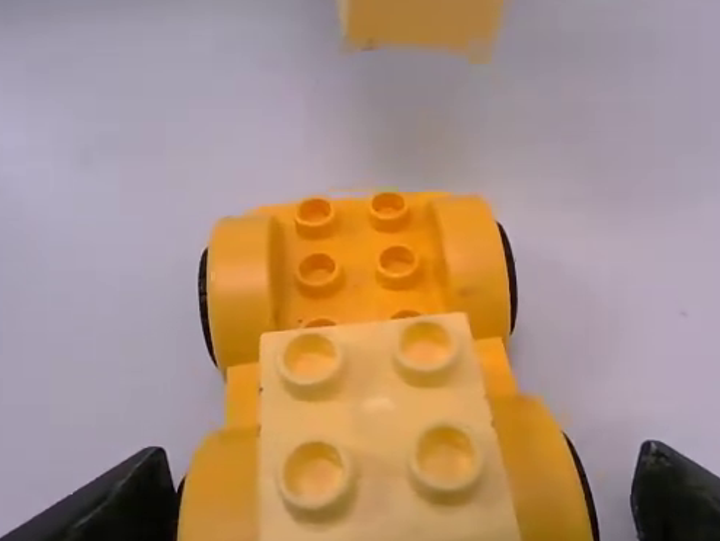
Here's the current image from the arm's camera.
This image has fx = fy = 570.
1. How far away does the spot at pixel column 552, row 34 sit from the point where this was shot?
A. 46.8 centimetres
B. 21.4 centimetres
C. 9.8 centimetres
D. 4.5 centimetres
B
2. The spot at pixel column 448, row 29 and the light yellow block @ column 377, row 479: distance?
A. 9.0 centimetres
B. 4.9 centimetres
A
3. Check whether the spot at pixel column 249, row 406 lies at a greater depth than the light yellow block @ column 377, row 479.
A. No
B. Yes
B
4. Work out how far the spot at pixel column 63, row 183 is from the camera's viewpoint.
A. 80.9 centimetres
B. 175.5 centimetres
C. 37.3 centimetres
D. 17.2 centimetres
D
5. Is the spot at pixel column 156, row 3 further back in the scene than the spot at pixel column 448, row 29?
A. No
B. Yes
B
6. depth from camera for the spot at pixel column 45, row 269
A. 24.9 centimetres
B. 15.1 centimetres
B
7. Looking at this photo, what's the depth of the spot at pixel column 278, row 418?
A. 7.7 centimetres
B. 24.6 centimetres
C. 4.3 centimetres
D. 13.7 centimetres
A
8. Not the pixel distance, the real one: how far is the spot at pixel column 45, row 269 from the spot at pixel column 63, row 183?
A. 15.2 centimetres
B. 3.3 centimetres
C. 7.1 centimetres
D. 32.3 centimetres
B
